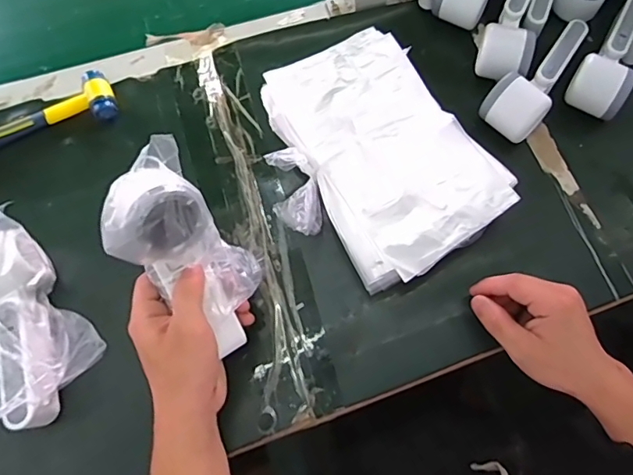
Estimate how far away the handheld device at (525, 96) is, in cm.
53.0
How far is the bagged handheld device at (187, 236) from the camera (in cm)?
39.1
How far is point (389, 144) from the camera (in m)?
0.446
